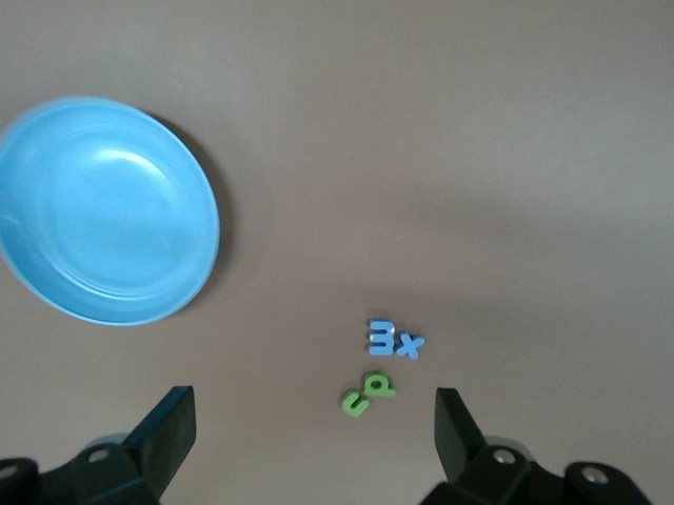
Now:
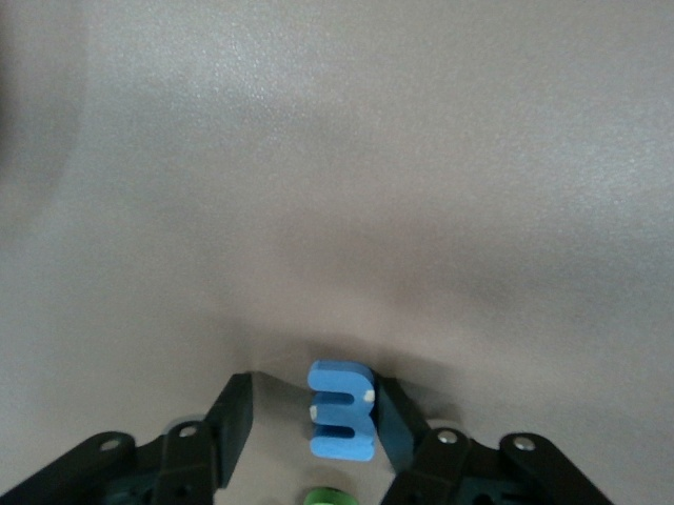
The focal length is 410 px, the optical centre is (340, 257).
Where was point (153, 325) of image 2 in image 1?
[299, 317]
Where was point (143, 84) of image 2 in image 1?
[295, 230]
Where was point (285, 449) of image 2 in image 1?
[355, 358]
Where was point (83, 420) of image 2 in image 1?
[267, 362]
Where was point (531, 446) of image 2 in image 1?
on the gripper
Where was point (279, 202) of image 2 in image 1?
[348, 266]
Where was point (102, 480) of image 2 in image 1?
on the gripper
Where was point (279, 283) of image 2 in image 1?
[350, 295]
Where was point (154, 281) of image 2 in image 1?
[299, 300]
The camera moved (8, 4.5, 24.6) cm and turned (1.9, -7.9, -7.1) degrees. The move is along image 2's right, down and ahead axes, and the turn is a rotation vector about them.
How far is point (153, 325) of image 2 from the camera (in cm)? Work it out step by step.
In image 1: (299, 317)
Lens distortion: small
With the camera's turn undone = (299, 317) rotated by (-1.9, 7.9, 7.1) degrees = (348, 329)
Parallax in x = 348 - 153 = 195 px
Pixels from centre = 348 - 340 = 8 px
Depth = (focal length · move right - pixels from centre · move ahead) / parallax = (410 · 8 - 8 · 24.6) / 195 = (3280 - 196.8) / 195 = 3083.2 / 195 = 15.8 cm
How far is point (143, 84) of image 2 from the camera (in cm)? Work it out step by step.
In image 1: (295, 230)
Lens distortion: small
With the camera's turn undone = (295, 230) rotated by (-1.9, 7.9, 7.1) degrees = (354, 242)
Parallax in x = 354 - 143 = 211 px
Pixels from centre = 354 - 340 = 14 px
Depth = (focal length · move right - pixels from centre · move ahead) / parallax = (410 · 8 - 14 · 24.6) / 211 = (3280 - 344.4) / 211 = 2935.6 / 211 = 13.9 cm
